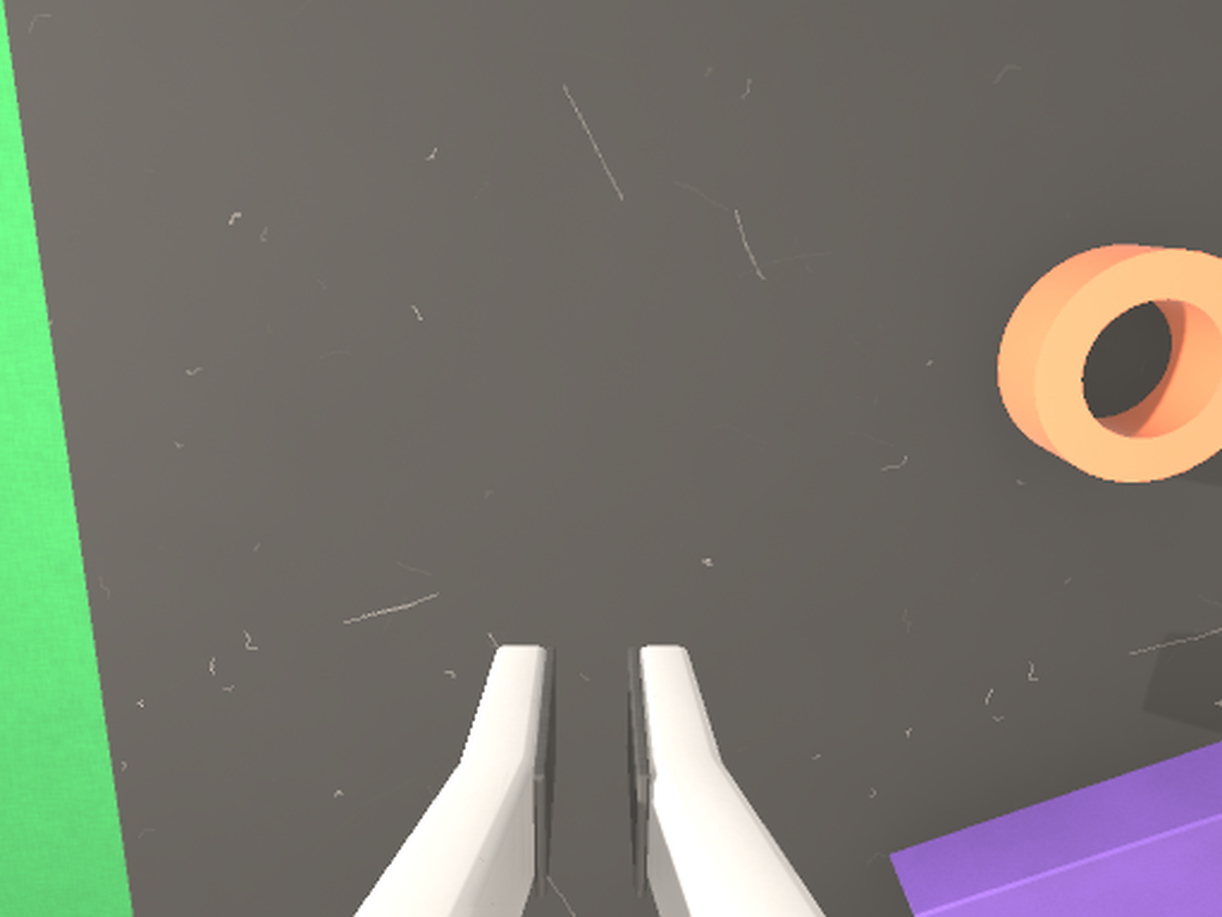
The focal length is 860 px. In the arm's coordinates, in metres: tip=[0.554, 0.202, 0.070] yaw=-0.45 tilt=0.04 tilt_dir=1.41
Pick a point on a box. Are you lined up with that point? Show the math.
Box: at (1084, 851)
Where the gripper would land: (596, 519)
Offset right in the image ≈ 0.132 m
Offset up in the image ≈ -0.085 m
Image right, in the arm's axes = (cos(yaw), sin(yaw)) = (cos(-0.45), sin(-0.45)) = (0.900, -0.435)
Image up, in the arm's axes = (-sin(yaw), cos(yaw)) = (0.435, 0.900)
Move = offset right * image right + offset up * image up = 0.132 * (0.900, -0.435) + (-0.085) * (0.435, 0.900) = (0.082, -0.134) m
Goal = tip + move = (0.554, 0.202) + (0.082, -0.134) = (0.636, 0.068) m
Distance to move = sqrt(0.082^2 + (-0.134)^2) = 0.157 m
Lined up (within 0.02 m)? 0.157 >= 0.02, so no
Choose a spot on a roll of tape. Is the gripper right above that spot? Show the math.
Roll of tape: at (1065, 335)
Where the gripper would land: (596, 519)
Offset right in the image ≈ 0.104 m
Offset up in the image ≈ 0.053 m
Image right, in the arm's axes = (cos(yaw), sin(yaw)) = (cos(-0.45), sin(-0.45)) = (0.900, -0.435)
Image up, in the arm's axes = (-sin(yaw), cos(yaw)) = (0.435, 0.900)
Move = offset right * image right + offset up * image up = 0.104 * (0.900, -0.435) + 0.053 * (0.435, 0.900) = (0.117, 0.002) m
Goal = tip + move = (0.554, 0.202) + (0.117, 0.002) = (0.671, 0.204) m
Distance to move = sqrt(0.117^2 + 0.002^2) = 0.117 m
Lined up (within 0.02 m)? 0.117 >= 0.02, so no
